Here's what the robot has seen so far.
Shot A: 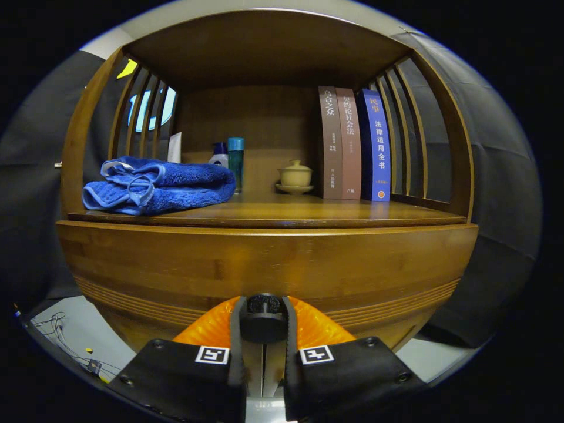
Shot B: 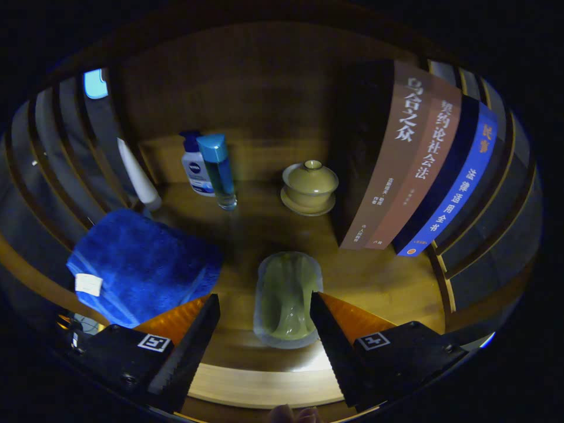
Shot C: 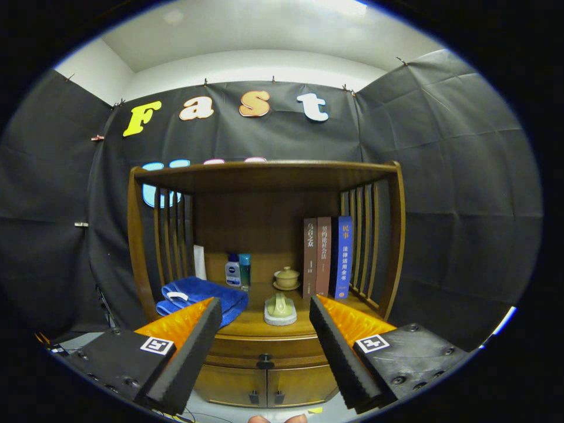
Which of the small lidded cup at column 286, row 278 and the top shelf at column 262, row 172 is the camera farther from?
small lidded cup

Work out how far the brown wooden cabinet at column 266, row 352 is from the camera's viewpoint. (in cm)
29.8

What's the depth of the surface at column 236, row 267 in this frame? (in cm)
57.6

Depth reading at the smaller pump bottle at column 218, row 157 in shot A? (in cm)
40.8

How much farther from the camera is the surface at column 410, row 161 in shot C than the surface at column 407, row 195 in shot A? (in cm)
48.1

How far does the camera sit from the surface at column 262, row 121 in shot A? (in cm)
44.9

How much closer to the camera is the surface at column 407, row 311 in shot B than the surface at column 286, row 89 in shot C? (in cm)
84.2

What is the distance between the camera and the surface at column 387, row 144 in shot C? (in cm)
92.1

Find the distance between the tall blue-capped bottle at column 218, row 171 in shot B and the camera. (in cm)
23.6

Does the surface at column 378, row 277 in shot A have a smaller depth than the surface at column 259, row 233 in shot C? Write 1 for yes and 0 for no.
1

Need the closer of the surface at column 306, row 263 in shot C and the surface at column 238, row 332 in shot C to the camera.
surface at column 238, row 332 in shot C

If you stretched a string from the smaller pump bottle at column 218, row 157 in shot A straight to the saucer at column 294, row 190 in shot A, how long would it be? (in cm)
19.1

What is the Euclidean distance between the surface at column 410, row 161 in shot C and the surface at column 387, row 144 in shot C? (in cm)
19.5

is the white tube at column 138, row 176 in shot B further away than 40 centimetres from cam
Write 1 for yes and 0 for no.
0

